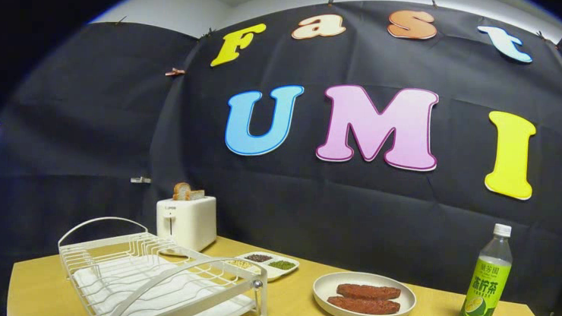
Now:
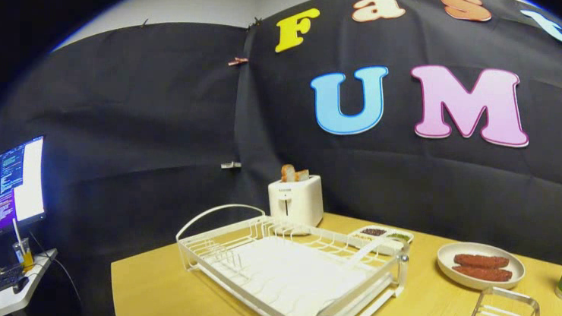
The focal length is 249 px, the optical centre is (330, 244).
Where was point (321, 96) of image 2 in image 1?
[234, 115]
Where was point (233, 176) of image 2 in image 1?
[141, 192]
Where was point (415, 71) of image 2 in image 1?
[329, 91]
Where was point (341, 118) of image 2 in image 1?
[247, 138]
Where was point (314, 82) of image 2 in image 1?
[233, 99]
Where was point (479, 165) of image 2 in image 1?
[378, 190]
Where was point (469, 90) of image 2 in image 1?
[381, 110]
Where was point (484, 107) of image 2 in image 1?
[392, 129]
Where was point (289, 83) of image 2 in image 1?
[211, 98]
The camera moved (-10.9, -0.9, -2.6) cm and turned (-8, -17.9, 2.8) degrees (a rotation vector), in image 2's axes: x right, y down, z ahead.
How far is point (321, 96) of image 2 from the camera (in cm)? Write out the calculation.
In image 1: (234, 115)
Lens distortion: too large to triangulate
Estimated depth ≈ 76.4 cm
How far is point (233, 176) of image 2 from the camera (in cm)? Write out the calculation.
In image 1: (141, 192)
Lens distortion: too large to triangulate
Estimated depth ≈ 104.7 cm
